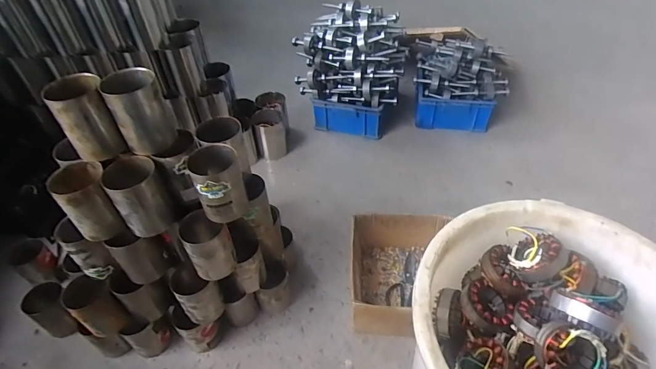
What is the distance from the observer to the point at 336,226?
1247mm

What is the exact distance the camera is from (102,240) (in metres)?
0.745

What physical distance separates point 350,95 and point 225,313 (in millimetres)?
905

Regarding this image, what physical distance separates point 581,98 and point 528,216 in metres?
1.468

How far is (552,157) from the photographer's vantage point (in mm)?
1438

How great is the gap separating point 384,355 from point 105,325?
0.689 metres

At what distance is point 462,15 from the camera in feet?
8.106

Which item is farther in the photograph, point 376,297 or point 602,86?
point 602,86

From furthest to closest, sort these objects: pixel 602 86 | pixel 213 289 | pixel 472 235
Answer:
pixel 602 86 > pixel 213 289 > pixel 472 235

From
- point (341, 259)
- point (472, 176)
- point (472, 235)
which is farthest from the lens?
point (472, 176)

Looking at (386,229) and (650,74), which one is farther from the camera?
(650,74)

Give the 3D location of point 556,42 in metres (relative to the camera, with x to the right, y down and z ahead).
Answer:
(1.310, -0.815, 2.182)

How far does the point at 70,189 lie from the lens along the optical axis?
70.1cm

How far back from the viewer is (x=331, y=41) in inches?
53.14

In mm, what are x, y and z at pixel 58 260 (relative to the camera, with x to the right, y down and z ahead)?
(-637, 180, 900)

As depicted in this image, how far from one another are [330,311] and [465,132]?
0.910 metres

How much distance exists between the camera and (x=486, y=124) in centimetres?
149.8

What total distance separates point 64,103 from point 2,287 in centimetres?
70.4

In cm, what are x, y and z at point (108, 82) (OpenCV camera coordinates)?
(-38.9, -18.1, 67.5)

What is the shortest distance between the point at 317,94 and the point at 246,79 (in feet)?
1.747

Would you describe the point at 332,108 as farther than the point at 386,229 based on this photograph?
Yes

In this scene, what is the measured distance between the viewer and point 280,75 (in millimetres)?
1970

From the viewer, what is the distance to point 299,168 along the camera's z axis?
1.372 metres
